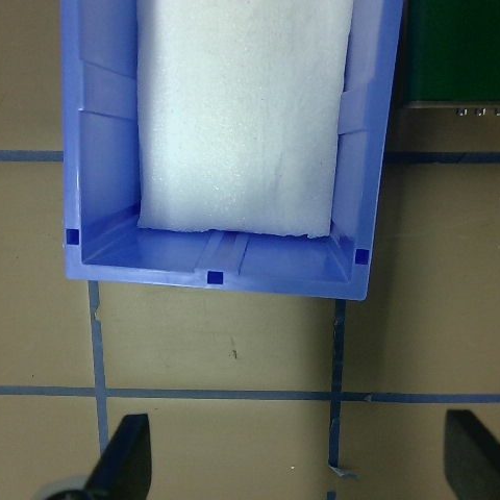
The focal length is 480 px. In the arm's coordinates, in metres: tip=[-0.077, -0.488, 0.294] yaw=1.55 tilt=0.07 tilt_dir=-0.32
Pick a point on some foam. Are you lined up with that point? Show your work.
Foam: pixel (240, 77)
Going straight down, the gripper lands at: (281, 295)
Error right in the picture ~ -0.028 m
Error up in the picture ~ 0.152 m
Picture right, in the arm's axes = (cos(yaw), sin(yaw)) = (cos(1.55), sin(1.55)) = (0.021, 1.000)
Picture up, in the arm's axes = (-sin(yaw), cos(yaw)) = (-1.000, 0.021)
Move = error right * picture right + error up * picture up = -0.028 * (0.021, 1.000) + 0.152 * (-1.000, 0.021) = (-0.153, -0.025) m
Target = tip + move = (-0.077, -0.488) + (-0.153, -0.025) = (-0.230, -0.513) m
Length of the move = sqrt((-0.153)**2 + (-0.025)**2) = 0.155 m
Lined up (within 0.02 m)? 0.155 >= 0.02, so no
